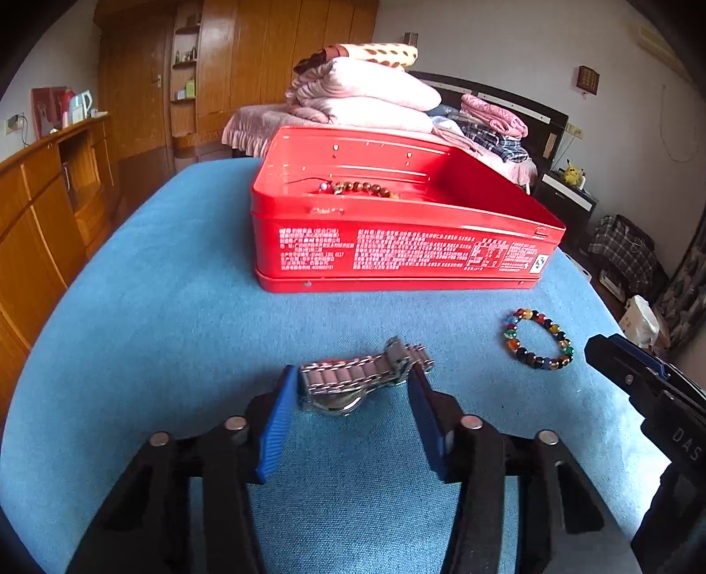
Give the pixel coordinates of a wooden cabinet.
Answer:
(39, 199)

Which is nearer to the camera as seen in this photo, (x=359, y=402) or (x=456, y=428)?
(x=456, y=428)

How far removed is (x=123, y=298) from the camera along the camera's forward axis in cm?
14.4

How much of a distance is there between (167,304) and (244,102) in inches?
132.34

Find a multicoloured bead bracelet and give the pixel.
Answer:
[538, 337]

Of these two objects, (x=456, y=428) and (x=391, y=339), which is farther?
(x=391, y=339)

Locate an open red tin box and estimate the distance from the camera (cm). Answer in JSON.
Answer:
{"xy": [397, 247], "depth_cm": 15.9}

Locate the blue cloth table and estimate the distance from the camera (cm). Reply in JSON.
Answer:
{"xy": [154, 287], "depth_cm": 15.6}

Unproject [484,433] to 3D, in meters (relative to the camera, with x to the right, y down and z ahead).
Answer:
(0.039, 0.039, 0.066)

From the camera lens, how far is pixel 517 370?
0.482 ft

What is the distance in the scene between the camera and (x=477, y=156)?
3.827 ft

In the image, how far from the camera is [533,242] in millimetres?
173

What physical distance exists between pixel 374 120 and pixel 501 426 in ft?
3.935

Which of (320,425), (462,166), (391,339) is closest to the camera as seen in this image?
(320,425)

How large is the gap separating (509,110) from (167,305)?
9.163 feet

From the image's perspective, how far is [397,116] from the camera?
1016 mm

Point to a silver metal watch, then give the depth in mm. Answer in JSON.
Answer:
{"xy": [353, 382], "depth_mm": 120}

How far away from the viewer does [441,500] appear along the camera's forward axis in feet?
0.298

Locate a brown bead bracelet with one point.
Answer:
[362,188]

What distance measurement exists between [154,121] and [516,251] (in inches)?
151.89

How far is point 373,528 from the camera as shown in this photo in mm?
81

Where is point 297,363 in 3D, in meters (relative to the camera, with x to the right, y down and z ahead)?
(-0.028, 0.032, 0.135)

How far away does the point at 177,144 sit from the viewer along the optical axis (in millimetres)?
2289
